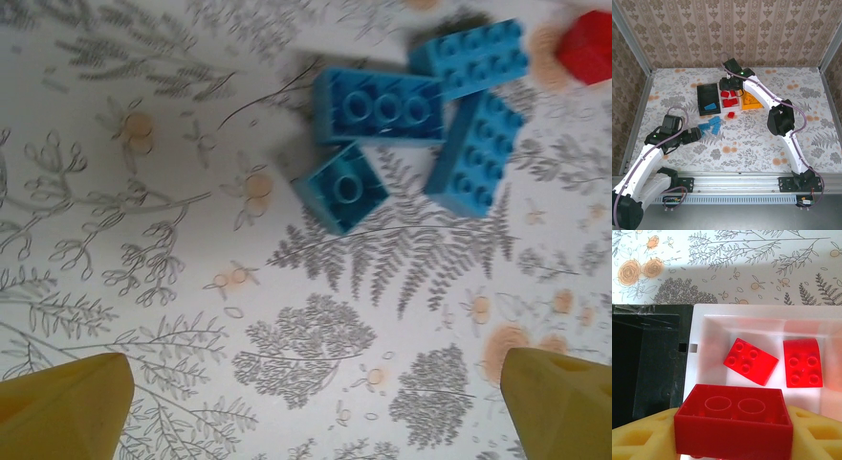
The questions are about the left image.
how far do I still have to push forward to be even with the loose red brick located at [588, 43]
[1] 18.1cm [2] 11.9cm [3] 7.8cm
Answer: [1]
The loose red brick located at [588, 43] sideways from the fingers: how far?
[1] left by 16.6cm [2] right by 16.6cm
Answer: [2]
